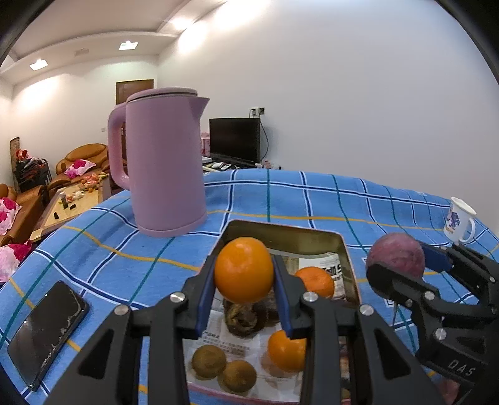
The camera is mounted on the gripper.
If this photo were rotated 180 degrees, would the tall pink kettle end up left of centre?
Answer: No.
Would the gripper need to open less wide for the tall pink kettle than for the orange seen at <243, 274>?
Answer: No.
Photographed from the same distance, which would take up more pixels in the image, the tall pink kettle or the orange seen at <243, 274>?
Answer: The tall pink kettle.
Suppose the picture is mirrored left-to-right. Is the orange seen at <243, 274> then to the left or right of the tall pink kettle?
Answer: Left.
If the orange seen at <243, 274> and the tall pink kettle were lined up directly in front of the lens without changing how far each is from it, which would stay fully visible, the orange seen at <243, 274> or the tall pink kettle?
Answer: The orange.
